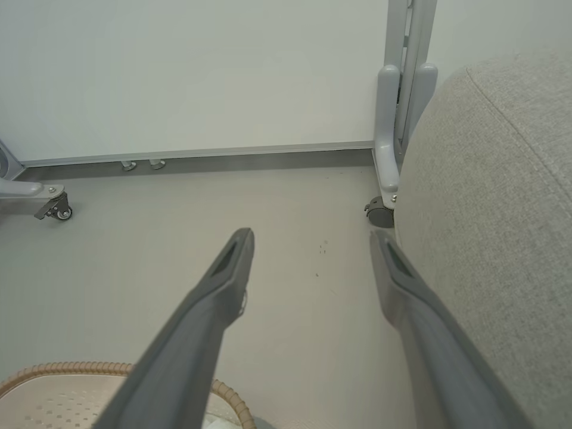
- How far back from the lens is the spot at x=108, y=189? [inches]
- Approx. 32.7in.
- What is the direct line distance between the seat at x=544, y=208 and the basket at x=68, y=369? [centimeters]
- Approx. 43.8cm.
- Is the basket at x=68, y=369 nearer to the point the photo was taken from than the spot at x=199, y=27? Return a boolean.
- True
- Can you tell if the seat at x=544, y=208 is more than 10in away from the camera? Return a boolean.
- False
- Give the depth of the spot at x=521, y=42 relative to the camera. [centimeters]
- Approx. 50.6cm.
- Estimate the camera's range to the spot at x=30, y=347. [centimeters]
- Approx. 50.3cm.
